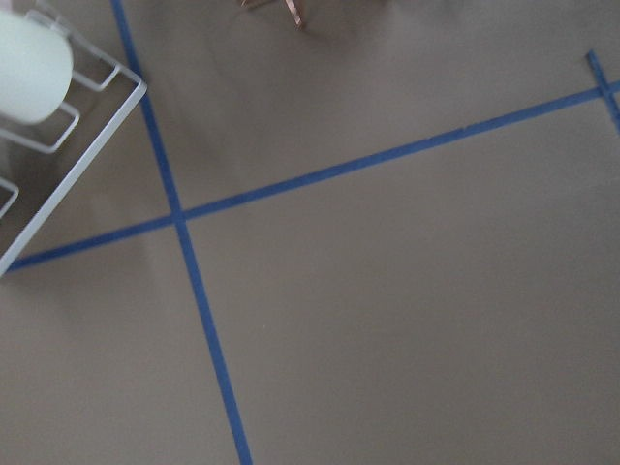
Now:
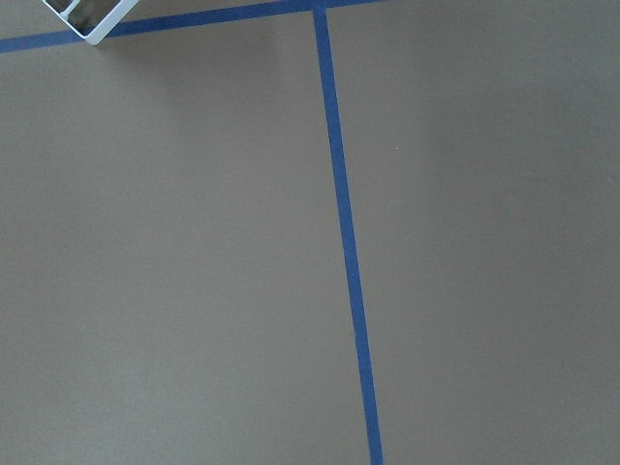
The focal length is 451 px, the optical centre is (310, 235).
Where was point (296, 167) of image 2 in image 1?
[144, 418]
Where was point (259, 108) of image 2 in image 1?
[104, 374]
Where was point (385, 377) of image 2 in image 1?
out of view
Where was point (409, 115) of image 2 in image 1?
[233, 351]
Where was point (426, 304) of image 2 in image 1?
out of view
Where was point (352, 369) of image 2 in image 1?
out of view
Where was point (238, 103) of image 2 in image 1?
[86, 373]
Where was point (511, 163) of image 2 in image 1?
[332, 373]
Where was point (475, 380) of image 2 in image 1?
out of view
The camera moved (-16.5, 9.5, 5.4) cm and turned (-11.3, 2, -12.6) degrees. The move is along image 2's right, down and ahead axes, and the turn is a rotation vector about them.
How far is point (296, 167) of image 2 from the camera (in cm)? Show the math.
In image 1: (144, 418)
Lens distortion: small
With the camera's turn undone = (144, 418) rotated by (11.3, -2, 12.6) degrees = (109, 284)
Parallax in x = 109 - 296 = -187 px
Pixels from centre = 109 - 310 = -201 px
Depth = (focal length * move right - pixels from centre * move ahead) / parallax = (451 * (-16.5) - (-201) * 5.4) / (-187) = (-7441.5 - (-1085.4)) / (-187) = -6356.1 / (-187) = 34.0 cm
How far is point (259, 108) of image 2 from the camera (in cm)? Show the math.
In image 1: (104, 374)
Lens distortion: small
With the camera's turn undone = (104, 374) rotated by (11.3, -2, 12.6) degrees = (76, 235)
Parallax in x = 76 - 259 = -183 px
Pixels from centre = 76 - 310 = -234 px
Depth = (focal length * move right - pixels from centre * move ahead) / parallax = (451 * (-16.5) - (-234) * 5.4) / (-183) = (-7441.5 - (-1263.6)) / (-183) = -6177.9 / (-183) = 33.8 cm
